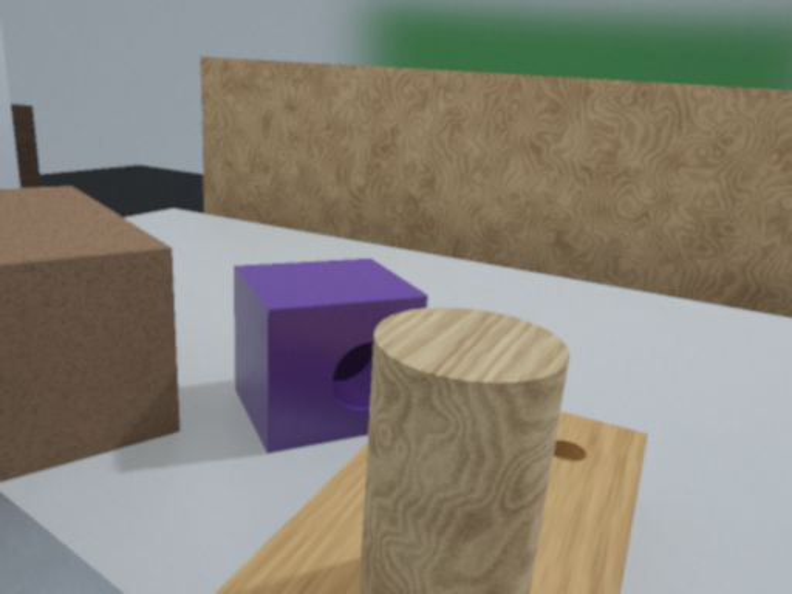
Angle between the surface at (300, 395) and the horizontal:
90°
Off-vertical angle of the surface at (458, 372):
88°
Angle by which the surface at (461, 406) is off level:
90°
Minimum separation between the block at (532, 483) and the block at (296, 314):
9 mm
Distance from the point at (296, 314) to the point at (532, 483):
143 mm
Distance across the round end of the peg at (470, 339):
42 mm
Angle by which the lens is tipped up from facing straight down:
72°
